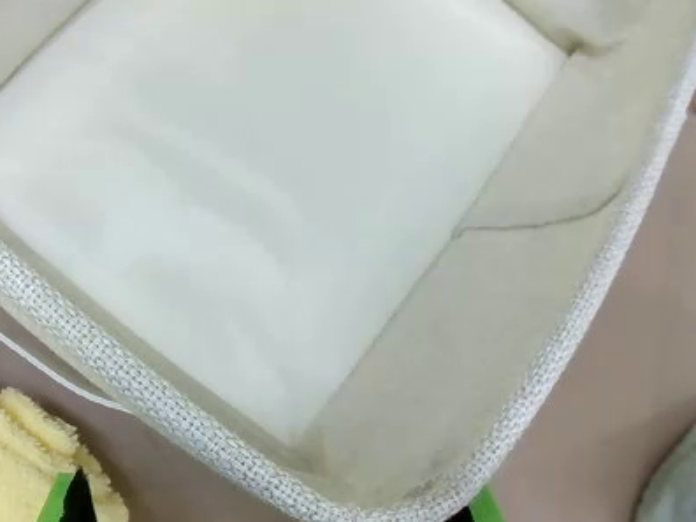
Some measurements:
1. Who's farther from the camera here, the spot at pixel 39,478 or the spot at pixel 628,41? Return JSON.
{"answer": "spot at pixel 628,41"}
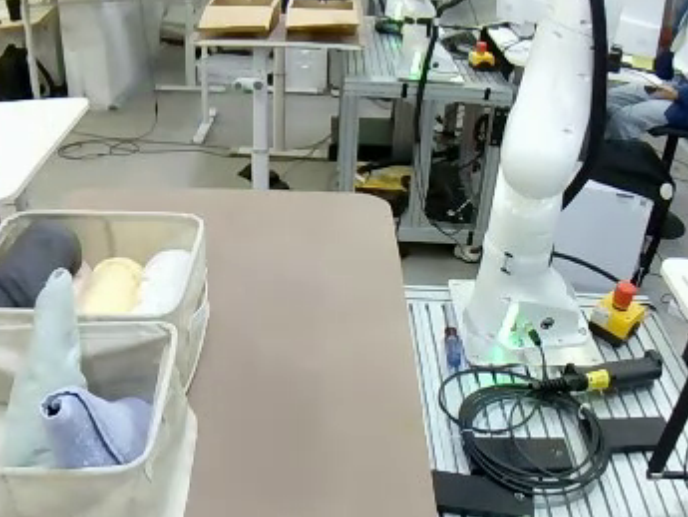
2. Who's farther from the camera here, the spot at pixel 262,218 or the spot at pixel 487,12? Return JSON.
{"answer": "spot at pixel 487,12"}
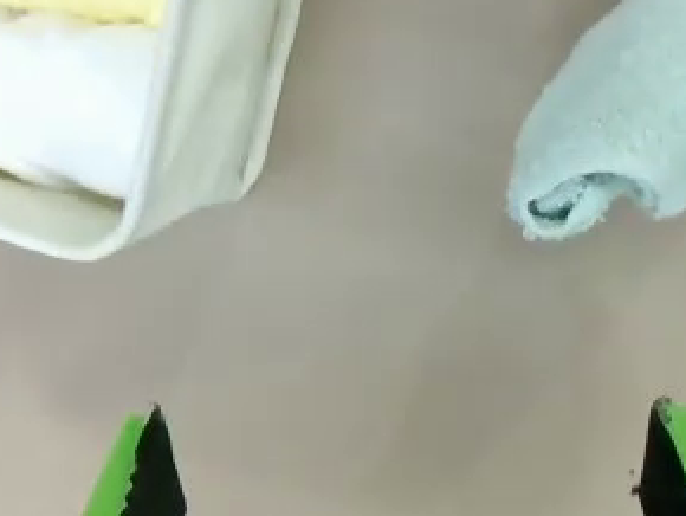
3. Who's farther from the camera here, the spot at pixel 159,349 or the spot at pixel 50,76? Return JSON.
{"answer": "spot at pixel 159,349"}
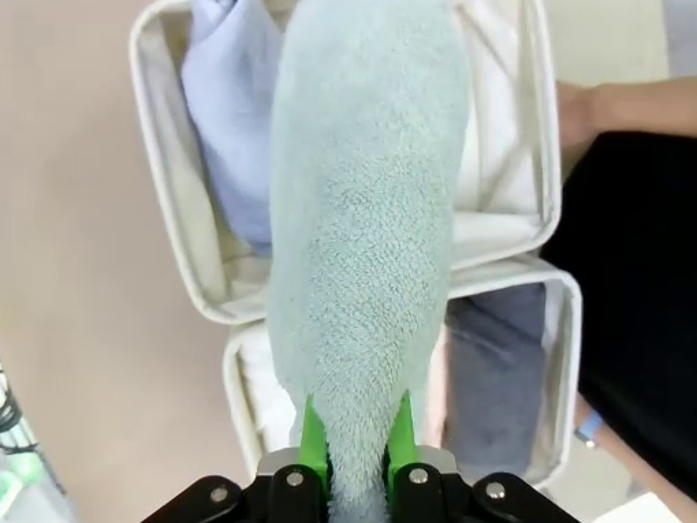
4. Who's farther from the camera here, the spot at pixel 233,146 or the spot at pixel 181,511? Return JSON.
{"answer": "spot at pixel 233,146"}
